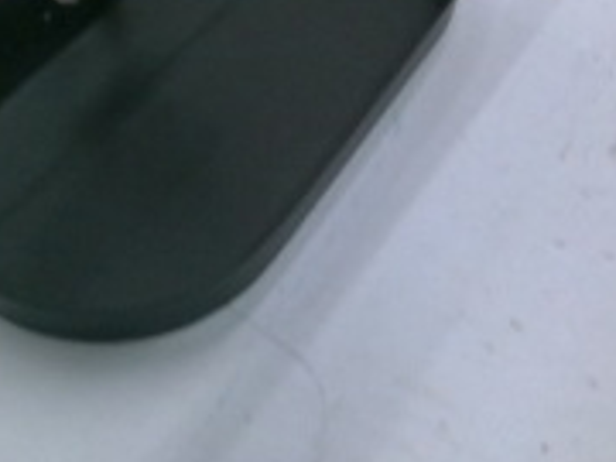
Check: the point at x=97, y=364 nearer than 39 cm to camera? yes
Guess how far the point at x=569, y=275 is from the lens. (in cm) About 29.9 cm.
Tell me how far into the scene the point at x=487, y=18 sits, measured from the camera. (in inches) 14.3 in from the camera.
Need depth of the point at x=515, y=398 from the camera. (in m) 0.271 m, roughly.
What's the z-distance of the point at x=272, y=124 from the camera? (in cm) It's about 31.3 cm away.
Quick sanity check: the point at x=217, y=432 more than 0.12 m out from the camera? yes
